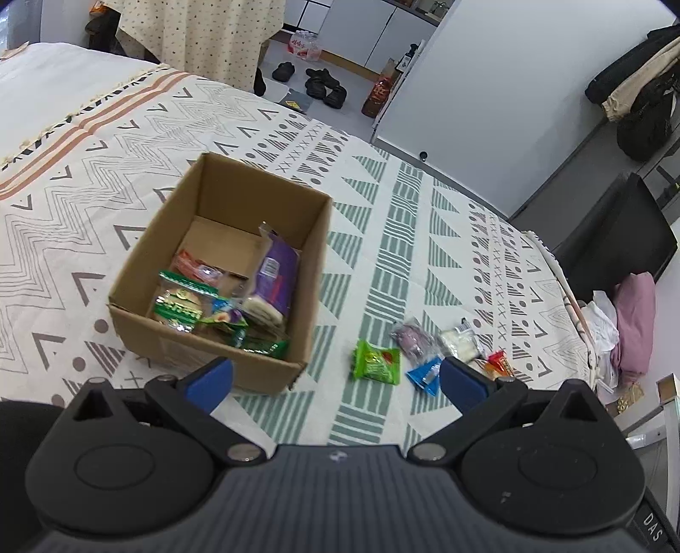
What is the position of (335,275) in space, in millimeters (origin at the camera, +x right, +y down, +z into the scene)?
(-2, -10, 394)

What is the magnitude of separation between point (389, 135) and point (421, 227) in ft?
3.902

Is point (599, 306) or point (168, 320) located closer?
point (168, 320)

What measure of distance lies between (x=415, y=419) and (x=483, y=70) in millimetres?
1469

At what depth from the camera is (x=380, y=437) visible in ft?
0.969

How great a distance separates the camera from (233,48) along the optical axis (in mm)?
663

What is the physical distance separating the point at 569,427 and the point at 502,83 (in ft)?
5.162

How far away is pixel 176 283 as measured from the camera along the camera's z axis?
272 mm

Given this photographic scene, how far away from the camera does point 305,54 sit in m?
1.937

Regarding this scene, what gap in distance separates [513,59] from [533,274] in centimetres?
112.1

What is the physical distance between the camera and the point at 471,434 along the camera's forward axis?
0.065 m

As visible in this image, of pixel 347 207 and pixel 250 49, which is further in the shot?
pixel 250 49

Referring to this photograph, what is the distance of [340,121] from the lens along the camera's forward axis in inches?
61.62

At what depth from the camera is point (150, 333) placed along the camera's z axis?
187 mm

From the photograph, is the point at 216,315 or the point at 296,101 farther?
the point at 296,101

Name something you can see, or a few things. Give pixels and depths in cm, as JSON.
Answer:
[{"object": "green-labelled pack", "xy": [181, 304], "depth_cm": 26.1}, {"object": "bed", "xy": [383, 238], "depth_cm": 47.5}, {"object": "purple pack", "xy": [279, 277], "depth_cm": 29.3}]

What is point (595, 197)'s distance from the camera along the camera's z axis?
0.998m

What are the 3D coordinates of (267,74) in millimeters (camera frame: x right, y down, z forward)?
(-431, -1298, 1619)
